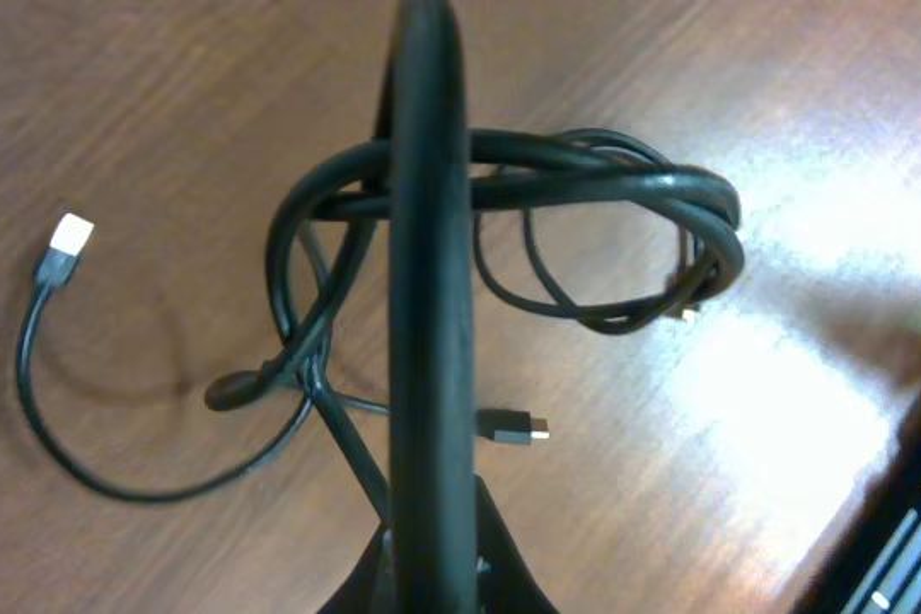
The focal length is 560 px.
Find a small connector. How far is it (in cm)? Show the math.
Position in the image: (57, 265)
Edges: (47, 286), (79, 218)
Size in the image = sqrt((79 - 47)^2 + (286 - 218)^2) = 75 px
Actual size ≈ 3.6 cm
Distance from the camera = focal length * actual size / size in the image = 560 * 3.6 / 75 = 26.9 cm
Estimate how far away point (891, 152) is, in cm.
38.2
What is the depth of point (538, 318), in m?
0.323
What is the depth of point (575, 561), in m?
0.331
